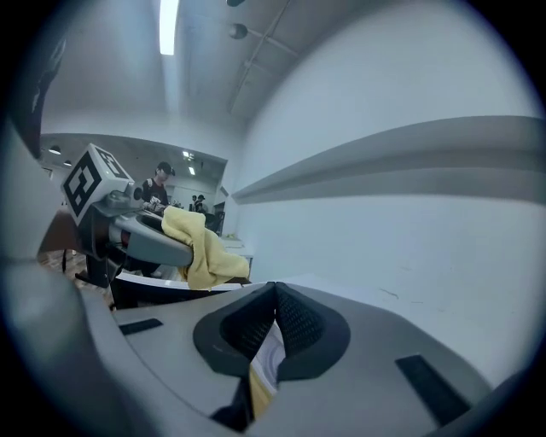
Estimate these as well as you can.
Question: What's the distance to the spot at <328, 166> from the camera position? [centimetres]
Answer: 63.6 centimetres

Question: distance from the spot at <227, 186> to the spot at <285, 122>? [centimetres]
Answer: 173.2 centimetres

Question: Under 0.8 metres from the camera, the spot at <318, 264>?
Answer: yes

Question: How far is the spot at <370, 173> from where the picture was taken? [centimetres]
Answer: 47.0 centimetres

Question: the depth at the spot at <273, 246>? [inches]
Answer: 41.9 inches

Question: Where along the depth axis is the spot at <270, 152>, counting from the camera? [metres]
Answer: 1.027 metres

